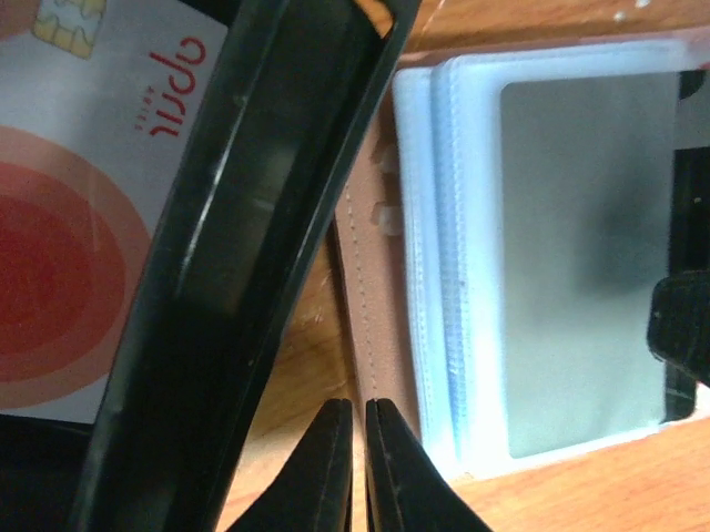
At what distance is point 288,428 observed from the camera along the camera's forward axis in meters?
0.106

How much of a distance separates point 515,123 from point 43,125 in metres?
0.089

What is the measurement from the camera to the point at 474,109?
0.084 m

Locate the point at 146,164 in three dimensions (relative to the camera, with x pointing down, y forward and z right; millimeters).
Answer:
(-20, 83, -39)

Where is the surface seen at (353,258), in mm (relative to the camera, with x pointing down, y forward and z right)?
(-2, 97, 0)

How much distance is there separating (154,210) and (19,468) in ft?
0.198

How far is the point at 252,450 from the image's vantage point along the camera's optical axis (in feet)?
0.347

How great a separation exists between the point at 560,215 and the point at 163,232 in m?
0.079

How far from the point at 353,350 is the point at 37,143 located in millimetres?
77

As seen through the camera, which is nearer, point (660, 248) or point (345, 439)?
point (345, 439)

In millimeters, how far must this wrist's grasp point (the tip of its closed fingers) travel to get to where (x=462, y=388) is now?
25

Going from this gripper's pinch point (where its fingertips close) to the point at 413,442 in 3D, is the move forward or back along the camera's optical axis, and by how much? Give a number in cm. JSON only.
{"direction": "back", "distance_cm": 2.4}

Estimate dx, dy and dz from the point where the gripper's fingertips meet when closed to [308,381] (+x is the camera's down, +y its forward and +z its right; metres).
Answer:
(-0.007, 0.010, -0.012)

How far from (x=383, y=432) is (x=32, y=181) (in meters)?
0.079

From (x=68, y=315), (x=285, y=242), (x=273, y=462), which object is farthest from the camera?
(x=273, y=462)

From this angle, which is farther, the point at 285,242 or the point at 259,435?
the point at 259,435

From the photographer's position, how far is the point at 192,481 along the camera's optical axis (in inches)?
2.66

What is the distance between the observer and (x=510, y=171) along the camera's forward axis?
0.088 metres

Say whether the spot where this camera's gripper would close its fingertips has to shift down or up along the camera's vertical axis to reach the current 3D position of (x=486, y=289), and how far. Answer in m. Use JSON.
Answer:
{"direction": "up", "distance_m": 0.030}

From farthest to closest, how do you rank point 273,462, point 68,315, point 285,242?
1. point 273,462
2. point 68,315
3. point 285,242

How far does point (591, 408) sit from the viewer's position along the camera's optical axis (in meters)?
0.105

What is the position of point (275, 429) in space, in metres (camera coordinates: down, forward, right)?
(0.040, 0.106, -0.019)

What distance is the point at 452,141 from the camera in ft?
0.278

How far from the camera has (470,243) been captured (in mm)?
90

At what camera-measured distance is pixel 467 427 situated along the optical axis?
101mm

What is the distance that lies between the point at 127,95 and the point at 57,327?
0.157ft
